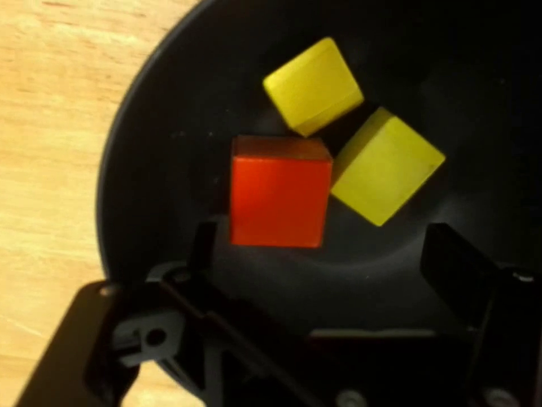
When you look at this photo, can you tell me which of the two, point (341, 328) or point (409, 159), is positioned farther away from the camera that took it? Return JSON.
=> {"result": "point (341, 328)"}
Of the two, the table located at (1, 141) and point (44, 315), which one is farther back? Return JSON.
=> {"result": "point (44, 315)"}
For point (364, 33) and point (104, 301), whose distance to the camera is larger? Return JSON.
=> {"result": "point (364, 33)"}
